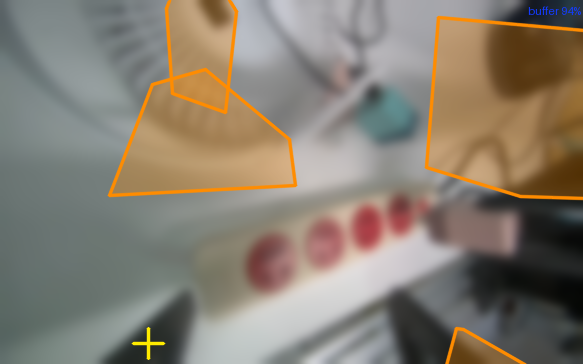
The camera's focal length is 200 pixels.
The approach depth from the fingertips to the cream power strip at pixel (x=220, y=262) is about 3.0cm.
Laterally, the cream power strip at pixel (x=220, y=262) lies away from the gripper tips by 4.4cm left.
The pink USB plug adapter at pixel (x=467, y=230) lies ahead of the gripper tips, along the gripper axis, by 4.7cm.
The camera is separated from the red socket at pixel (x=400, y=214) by 19.9cm.
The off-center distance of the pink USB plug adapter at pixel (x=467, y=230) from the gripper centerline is 12.0cm right.
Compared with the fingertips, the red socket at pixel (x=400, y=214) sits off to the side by 10.7cm right.
